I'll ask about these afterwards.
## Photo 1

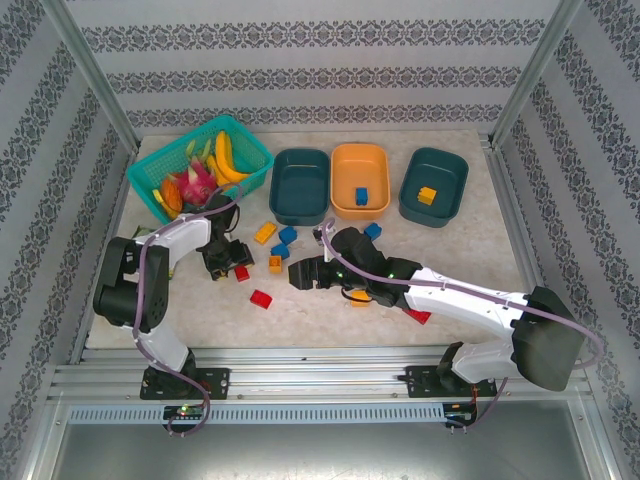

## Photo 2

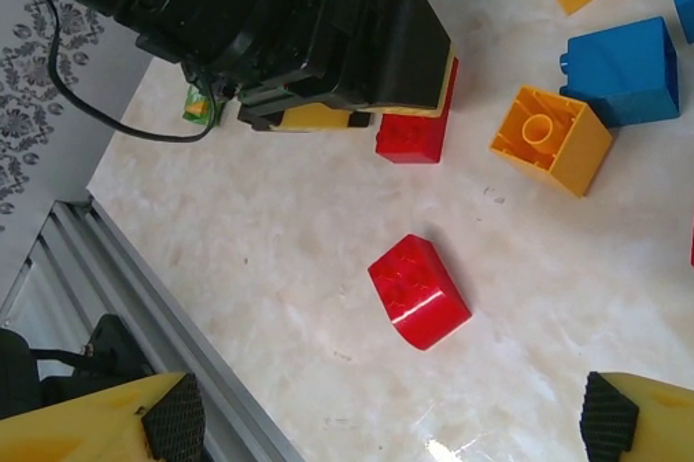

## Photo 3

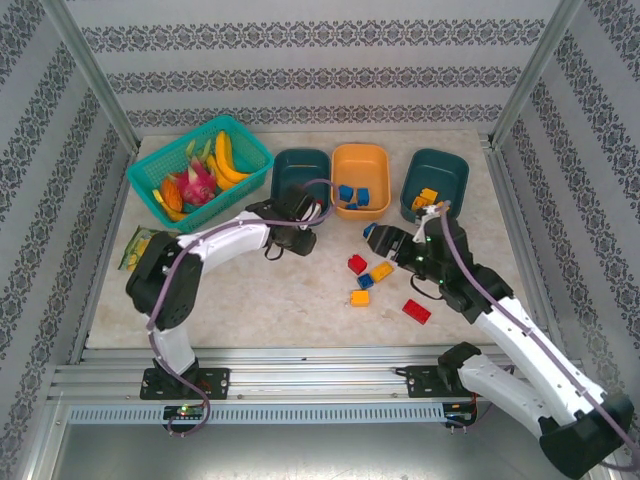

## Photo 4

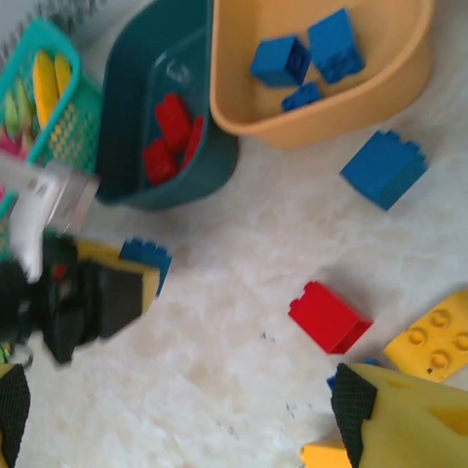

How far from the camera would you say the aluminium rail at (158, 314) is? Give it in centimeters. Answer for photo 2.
42.3 cm
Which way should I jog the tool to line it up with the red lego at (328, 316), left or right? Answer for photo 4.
Right
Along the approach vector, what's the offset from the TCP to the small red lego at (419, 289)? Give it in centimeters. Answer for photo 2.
14.4 cm
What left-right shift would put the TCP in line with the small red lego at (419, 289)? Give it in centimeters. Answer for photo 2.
1.3 cm to the right
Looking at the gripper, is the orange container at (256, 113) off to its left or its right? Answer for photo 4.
Right
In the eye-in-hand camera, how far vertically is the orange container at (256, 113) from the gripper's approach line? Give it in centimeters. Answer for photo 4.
2.1 cm up
